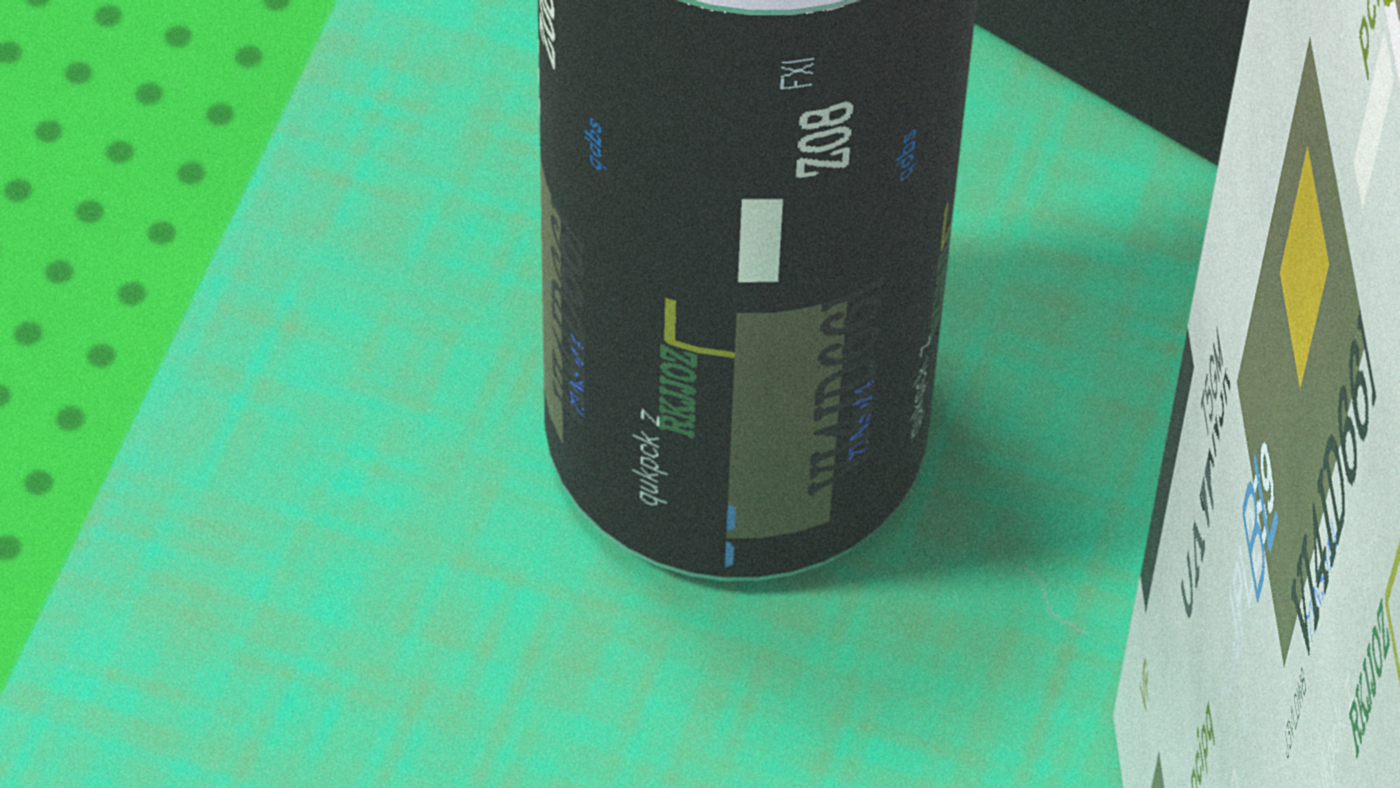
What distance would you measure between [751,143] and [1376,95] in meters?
0.13

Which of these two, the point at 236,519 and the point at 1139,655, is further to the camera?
the point at 236,519

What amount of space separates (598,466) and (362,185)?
0.236 ft

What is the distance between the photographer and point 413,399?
2.144ft

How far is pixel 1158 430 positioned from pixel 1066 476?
0.01 m

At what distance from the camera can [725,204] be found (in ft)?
1.84

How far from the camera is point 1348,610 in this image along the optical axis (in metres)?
0.46

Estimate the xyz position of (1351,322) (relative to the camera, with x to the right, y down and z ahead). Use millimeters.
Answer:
(63, -7, 452)

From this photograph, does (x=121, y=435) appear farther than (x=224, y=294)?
Yes

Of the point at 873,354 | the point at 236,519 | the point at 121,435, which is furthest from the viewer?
the point at 121,435

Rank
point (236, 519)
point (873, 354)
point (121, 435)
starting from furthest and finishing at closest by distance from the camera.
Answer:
point (121, 435)
point (236, 519)
point (873, 354)

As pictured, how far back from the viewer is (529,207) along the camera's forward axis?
67.2 cm

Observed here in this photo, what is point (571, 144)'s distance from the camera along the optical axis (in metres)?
0.57

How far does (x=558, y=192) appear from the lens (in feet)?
1.91

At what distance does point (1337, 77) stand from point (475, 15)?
25.7cm

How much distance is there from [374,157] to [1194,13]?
119 millimetres

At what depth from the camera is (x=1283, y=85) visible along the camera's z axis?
480 mm

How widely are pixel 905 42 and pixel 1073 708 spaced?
0.12m

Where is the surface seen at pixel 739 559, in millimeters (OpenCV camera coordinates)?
(5, 22, 629)

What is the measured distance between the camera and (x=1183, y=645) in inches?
22.24

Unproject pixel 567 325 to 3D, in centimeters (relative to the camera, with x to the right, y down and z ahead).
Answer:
(-1.7, -0.9, 60.5)

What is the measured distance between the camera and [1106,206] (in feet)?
2.21
